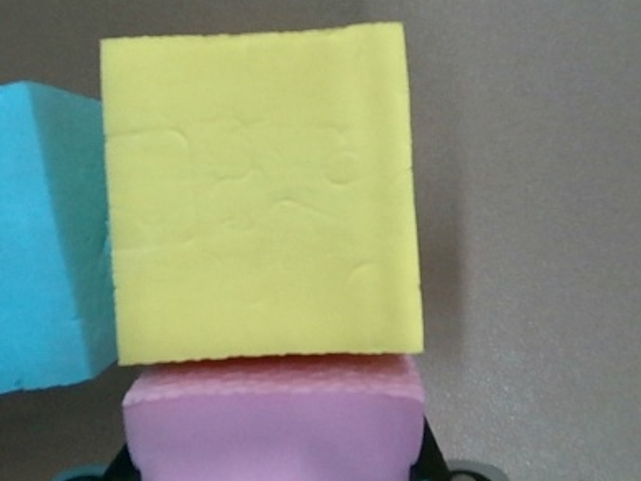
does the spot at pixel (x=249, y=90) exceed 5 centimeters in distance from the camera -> Yes
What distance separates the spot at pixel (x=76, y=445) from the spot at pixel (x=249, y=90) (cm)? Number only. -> 12.8
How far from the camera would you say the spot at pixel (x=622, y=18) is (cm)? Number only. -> 17.0
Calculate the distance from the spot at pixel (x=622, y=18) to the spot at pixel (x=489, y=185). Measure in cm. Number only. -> 5.9
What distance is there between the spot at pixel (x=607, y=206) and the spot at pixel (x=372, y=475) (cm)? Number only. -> 10.3
